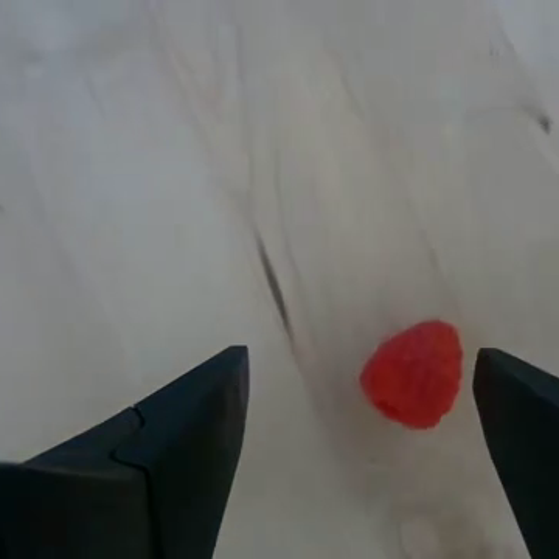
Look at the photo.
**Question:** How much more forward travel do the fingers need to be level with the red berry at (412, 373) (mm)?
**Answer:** ~13 millimetres

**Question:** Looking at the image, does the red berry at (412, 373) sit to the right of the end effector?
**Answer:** Yep

